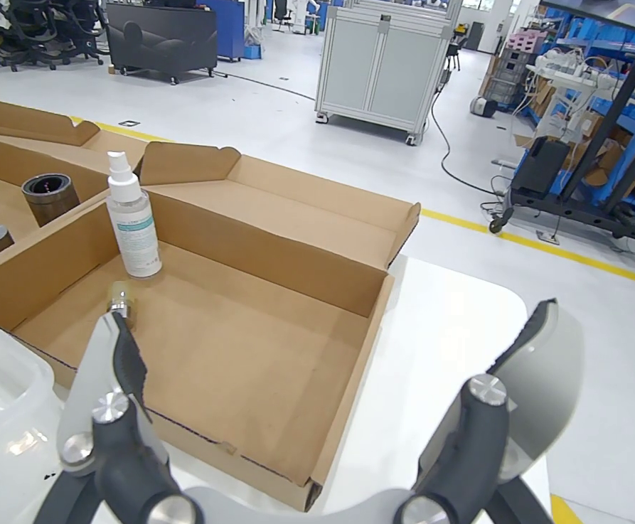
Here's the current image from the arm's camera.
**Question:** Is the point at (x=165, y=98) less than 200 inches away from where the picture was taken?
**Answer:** yes

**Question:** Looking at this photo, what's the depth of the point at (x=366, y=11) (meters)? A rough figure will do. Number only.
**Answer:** 2.64

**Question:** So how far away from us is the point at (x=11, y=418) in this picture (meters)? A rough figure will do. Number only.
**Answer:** 0.19

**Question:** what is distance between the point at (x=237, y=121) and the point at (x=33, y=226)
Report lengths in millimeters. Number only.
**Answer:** 2673

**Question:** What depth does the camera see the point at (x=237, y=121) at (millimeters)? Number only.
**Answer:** 2843

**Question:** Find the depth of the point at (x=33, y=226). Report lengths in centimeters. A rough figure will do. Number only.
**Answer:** 42

